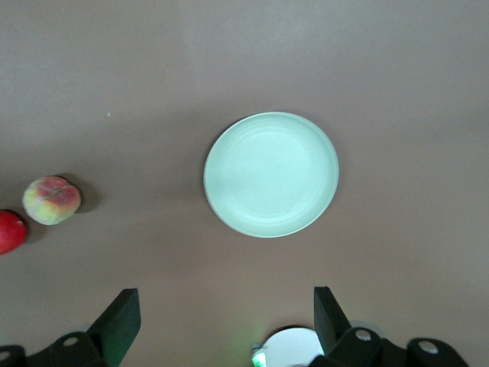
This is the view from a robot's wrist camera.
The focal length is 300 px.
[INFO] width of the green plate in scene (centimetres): 22.5
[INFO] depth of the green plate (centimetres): 51.2
